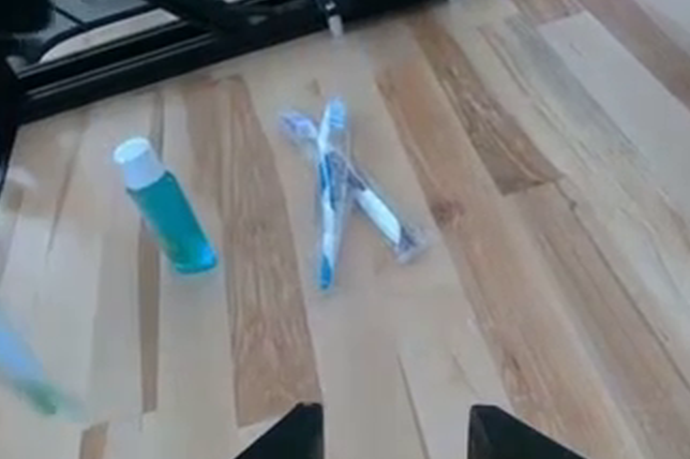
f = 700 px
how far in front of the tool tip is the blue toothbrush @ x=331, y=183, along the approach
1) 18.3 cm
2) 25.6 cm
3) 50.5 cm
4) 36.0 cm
4) 36.0 cm

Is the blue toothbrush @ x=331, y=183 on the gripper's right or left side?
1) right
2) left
2) left

